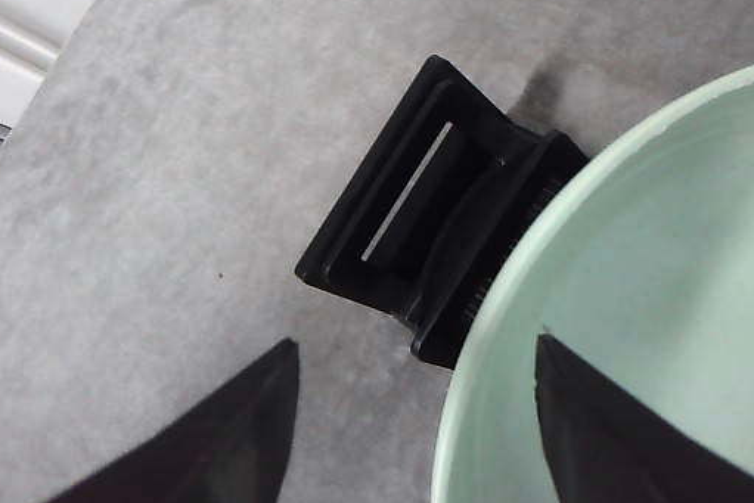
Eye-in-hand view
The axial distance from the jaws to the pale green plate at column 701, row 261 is 7 cm.
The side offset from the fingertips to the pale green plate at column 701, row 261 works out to 8 cm right.
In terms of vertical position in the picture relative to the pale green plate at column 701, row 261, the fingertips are further down.
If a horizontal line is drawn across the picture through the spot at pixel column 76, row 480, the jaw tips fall above it.
